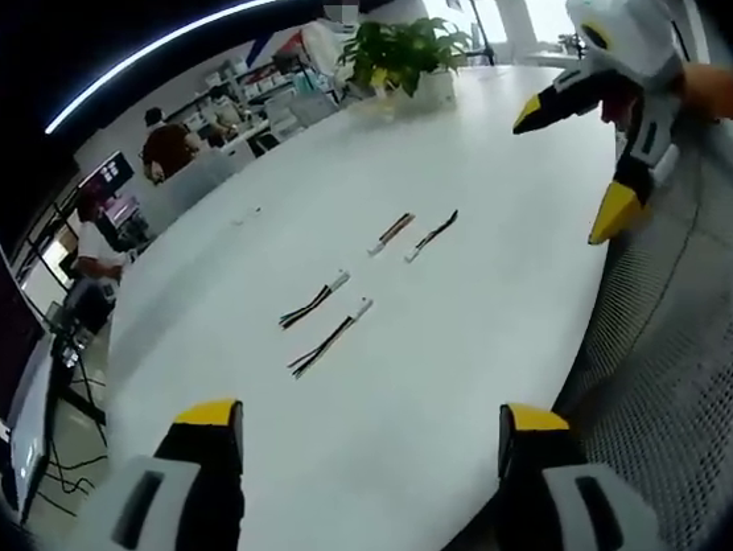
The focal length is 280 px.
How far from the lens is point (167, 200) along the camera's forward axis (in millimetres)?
899

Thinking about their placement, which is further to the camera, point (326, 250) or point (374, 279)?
point (326, 250)

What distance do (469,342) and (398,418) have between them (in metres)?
0.08

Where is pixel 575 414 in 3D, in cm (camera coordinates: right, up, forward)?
(13.8, -9.3, 12.9)

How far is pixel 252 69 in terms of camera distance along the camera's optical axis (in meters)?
4.18

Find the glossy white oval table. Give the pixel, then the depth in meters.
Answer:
(392,385), 0.199 meters

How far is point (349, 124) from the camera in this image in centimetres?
88.1

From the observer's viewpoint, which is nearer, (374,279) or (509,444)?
(509,444)

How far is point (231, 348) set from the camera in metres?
0.29

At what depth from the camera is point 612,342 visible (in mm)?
144

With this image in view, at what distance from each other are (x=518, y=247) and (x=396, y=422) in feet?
0.65

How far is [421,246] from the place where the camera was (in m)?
0.30

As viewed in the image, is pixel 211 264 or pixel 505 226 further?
pixel 211 264

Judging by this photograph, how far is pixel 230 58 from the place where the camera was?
12.595 ft

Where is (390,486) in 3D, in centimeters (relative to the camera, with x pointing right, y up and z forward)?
(1.4, -13.9, 14.4)

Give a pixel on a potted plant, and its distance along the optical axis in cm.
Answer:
(399, 54), 56.4 cm

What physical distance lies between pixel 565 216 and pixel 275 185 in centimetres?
61.9

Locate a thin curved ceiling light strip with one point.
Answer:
[209,20]

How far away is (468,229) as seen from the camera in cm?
29.2

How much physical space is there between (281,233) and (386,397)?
0.33 metres
